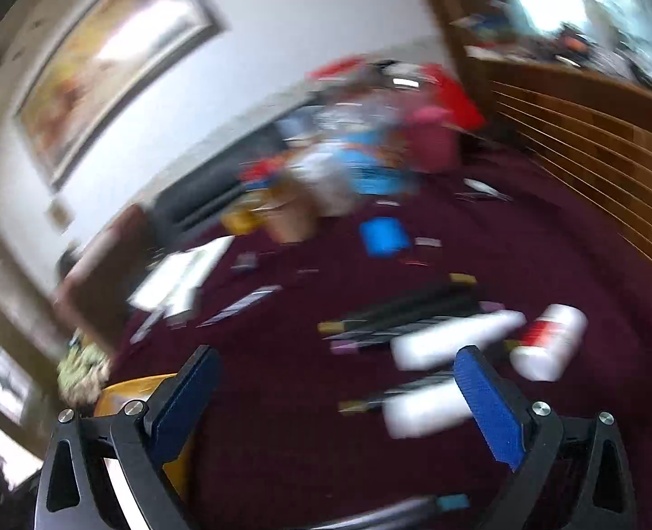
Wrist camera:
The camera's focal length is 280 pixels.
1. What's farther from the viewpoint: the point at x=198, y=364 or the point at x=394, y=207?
The point at x=394, y=207
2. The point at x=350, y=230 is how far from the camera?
~16.3 in
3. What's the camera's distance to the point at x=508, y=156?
~13.6 in
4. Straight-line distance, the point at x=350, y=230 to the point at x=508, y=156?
~11.2 in
